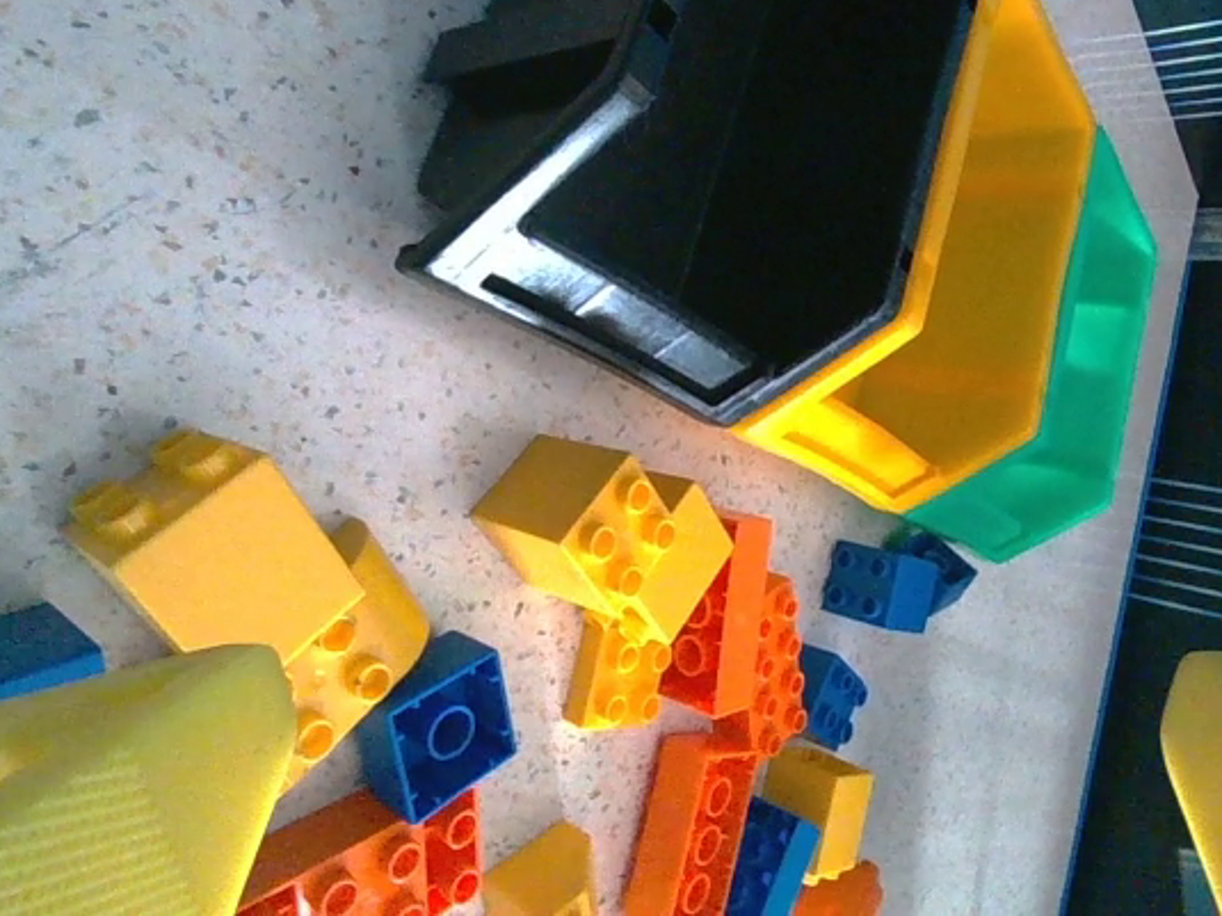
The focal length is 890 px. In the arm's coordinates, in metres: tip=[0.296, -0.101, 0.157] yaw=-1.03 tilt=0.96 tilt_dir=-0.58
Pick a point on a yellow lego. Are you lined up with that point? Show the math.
Yellow lego: at (206, 540)
Going straight down, the gripper lands at: (238, 510)
Offset right in the image ≈ -0.005 m
Offset up in the image ≈ -0.005 m
Image right, in the arm's axes = (cos(yaw), sin(yaw)) = (cos(-1.03), sin(-1.03)) = (0.515, -0.857)
Image up, in the arm's axes = (-sin(yaw), cos(yaw)) = (0.857, 0.515)
Move = offset right · image right + offset up · image up = -0.005 · (0.515, -0.857) + (-0.005) · (0.857, 0.515) = (-0.007, 0.002) m
Target = tip + move = (0.296, -0.101) + (-0.007, 0.002) = (0.289, -0.099) m
Length of the move = √((-0.007)² + 0.002²) = 0.007 m
Lined up (within 0.02 m)? 0.007 < 0.02, so yes
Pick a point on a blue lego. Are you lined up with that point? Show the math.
Blue lego: at (441, 732)
Going straight down, the gripper lands at: (238, 510)
Offset right in the image ≈ 0.052 m
Offset up in the image ≈ -0.071 m
Image right, in the arm's axes = (cos(yaw), sin(yaw)) = (cos(-1.03), sin(-1.03)) = (0.515, -0.857)
Image up, in the arm's axes = (-sin(yaw), cos(yaw)) = (0.857, 0.515)
Move = offset right · image right + offset up · image up = 0.052 · (0.515, -0.857) + (-0.071) · (0.857, 0.515) = (-0.034, -0.081) m
Target = tip + move = (0.296, -0.101) + (-0.034, -0.081) = (0.262, -0.182) m
Length of the move = √((-0.034)² + (-0.081)²) = 0.088 m
Lined up (within 0.02 m)? 0.088 ≥ 0.02, so no
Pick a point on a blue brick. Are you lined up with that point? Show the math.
Blue brick: at (878, 585)
Going straight down, the gripper lands at: (238, 510)
Offset right in the image ≈ 0.255 m
Offset up in the image ≈ -0.087 m
Image right, in the arm's axes = (cos(yaw), sin(yaw)) = (cos(-1.03), sin(-1.03)) = (0.515, -0.857)
Image up, in the arm's axes = (-sin(yaw), cos(yaw)) = (0.857, 0.515)
Move = offset right · image right + offset up · image up = 0.255 · (0.515, -0.857) + (-0.087) · (0.857, 0.515) = (0.057, -0.263) m
Target = tip + move = (0.296, -0.101) + (0.057, -0.263) = (0.353, -0.364) m
Length of the move = √(0.057² + (-0.263)²) = 0.269 m
Lined up (within 0.02 m)? 0.269 ≥ 0.02, so no
